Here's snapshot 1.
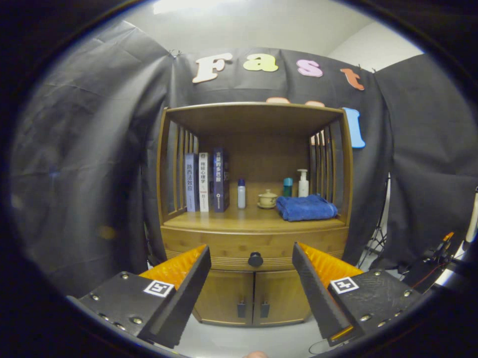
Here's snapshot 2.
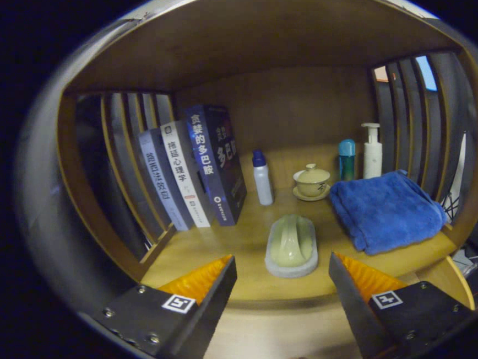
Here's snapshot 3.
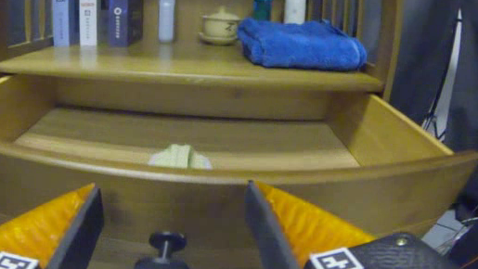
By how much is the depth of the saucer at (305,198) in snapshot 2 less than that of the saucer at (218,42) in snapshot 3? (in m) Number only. 0.195
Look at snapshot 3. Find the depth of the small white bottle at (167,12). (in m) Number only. 0.527
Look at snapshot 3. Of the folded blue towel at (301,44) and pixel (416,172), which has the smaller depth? pixel (416,172)
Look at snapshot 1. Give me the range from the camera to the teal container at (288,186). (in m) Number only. 0.644
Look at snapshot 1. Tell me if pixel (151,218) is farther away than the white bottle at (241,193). Yes.
